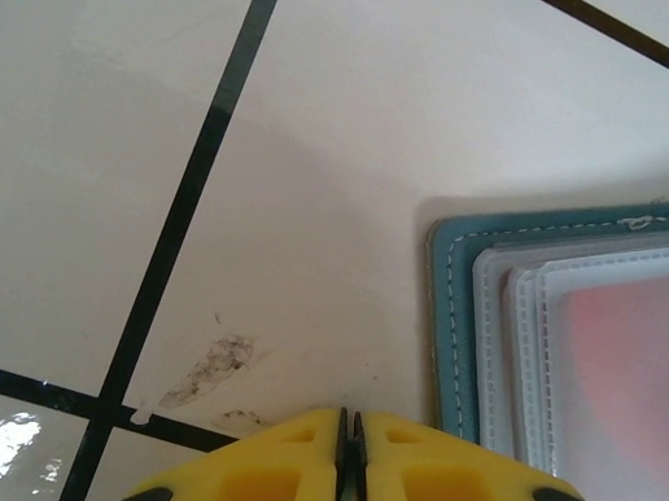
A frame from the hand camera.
Which is nearer in depth, pixel 17,215 or pixel 514,500?
pixel 514,500
Measure the straight-line distance from pixel 254,414 to pixel 514,500. (Unit: m)
about 0.047 m
Could you tell me how far apart pixel 403,11 and pixel 17,215 really are (m)?
about 0.074 m
What's the depth to pixel 254,414 (m)?
about 0.092 m
